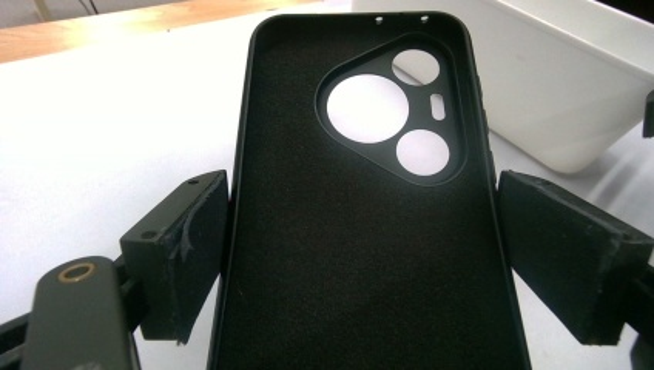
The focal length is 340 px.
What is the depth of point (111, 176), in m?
0.209
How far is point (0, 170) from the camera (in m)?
0.199
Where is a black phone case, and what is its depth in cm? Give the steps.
Pixel: (369, 282)
Edges: (233, 190), (494, 190)
Apparent size = 494 - 233 = 261 px
Physical size ~ 7.0 cm
Distance = focal length * physical size / apparent size = 340 * 7.0 / 261 = 9.1 cm
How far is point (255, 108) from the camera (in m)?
0.102
